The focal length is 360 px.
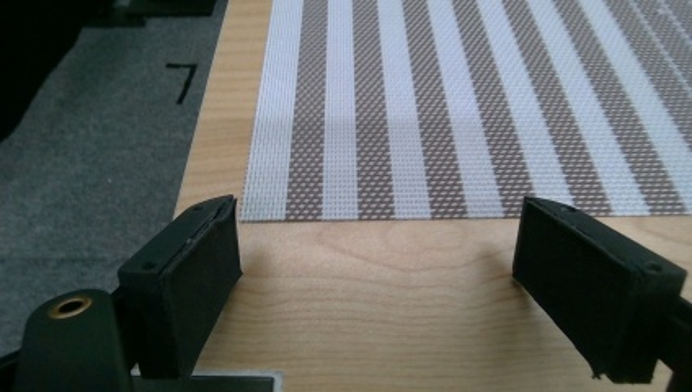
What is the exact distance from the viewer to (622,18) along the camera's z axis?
0.15m

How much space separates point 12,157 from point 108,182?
29.4 cm

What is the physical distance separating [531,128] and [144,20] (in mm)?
1396

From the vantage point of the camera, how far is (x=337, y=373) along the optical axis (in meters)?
0.09

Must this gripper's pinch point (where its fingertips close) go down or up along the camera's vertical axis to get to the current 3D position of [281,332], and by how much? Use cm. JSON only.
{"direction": "down", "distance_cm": 3.0}

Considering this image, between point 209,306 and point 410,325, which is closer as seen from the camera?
point 209,306

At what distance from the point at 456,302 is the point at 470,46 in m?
0.11

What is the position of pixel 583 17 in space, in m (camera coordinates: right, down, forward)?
(0.104, -0.078, 0.154)

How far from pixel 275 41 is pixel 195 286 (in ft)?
0.38

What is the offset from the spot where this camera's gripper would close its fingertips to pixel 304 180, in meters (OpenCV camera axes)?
(-0.023, -0.013, 0.005)

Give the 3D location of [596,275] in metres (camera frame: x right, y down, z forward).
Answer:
(0.046, 0.014, 0.065)

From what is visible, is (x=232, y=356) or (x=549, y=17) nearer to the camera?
(x=232, y=356)

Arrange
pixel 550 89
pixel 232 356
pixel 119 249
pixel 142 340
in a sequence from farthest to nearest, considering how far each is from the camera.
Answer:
1. pixel 119 249
2. pixel 550 89
3. pixel 232 356
4. pixel 142 340

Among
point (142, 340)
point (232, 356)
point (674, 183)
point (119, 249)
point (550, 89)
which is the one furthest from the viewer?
point (119, 249)

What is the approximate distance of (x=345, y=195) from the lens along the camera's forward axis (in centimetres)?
11.5

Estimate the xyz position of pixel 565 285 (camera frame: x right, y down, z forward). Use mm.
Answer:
(46, 18, 73)

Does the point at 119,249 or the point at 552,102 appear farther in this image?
the point at 119,249

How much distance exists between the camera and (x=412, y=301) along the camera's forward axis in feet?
0.33

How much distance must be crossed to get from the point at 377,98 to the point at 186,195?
7.6 centimetres

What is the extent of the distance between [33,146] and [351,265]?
1.18m

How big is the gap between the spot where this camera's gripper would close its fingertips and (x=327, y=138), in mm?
35

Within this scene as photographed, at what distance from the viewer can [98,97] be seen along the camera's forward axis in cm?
101.2

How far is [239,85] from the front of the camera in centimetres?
14.0

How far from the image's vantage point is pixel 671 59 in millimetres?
140

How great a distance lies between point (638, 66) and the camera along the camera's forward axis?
13.9 cm

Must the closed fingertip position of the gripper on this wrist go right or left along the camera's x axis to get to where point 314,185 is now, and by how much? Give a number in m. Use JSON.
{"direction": "left", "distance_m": 0.020}

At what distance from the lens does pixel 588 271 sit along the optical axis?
2.62 inches
